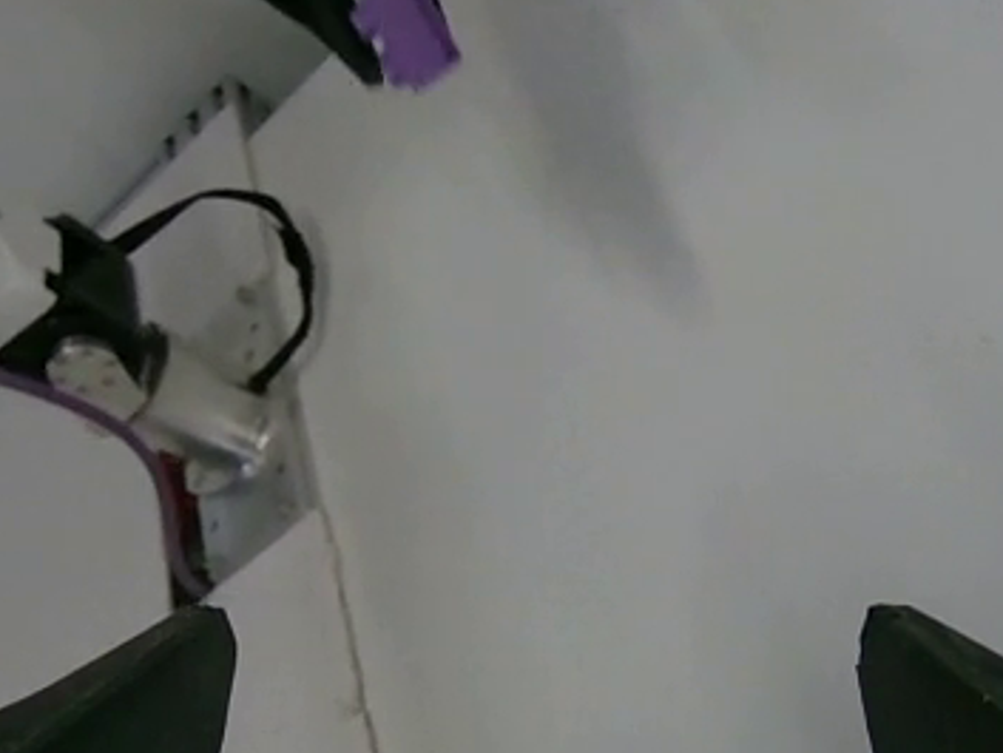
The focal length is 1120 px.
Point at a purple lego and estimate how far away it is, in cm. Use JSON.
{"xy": [402, 21], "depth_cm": 33.1}
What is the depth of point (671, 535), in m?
0.474
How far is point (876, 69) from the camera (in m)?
0.496
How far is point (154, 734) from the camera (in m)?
0.120
